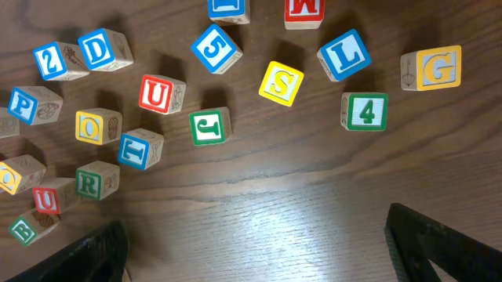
the yellow-faced cube near (283, 78) aperture needed (m): 0.03
width of the red-framed cube near (162, 89) in scene (m): 0.04
the yellow-faced cube near (283, 78) z distance from camera (m): 0.21
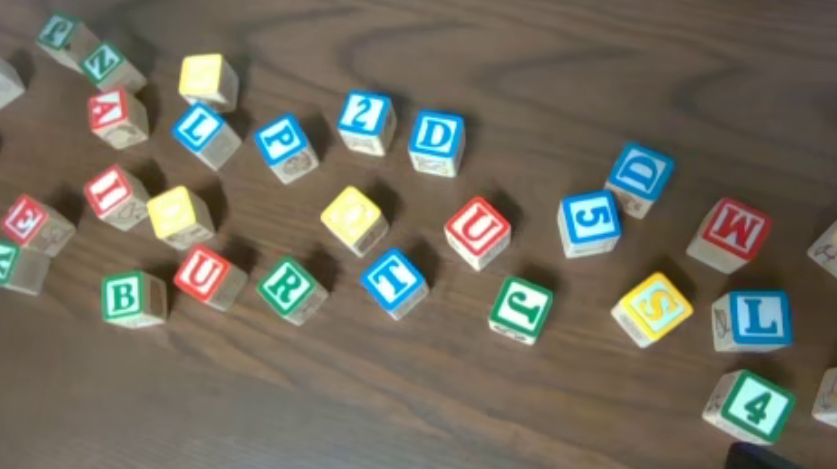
the yellow-faced cube near (651, 310) z distance from camera (m): 0.33
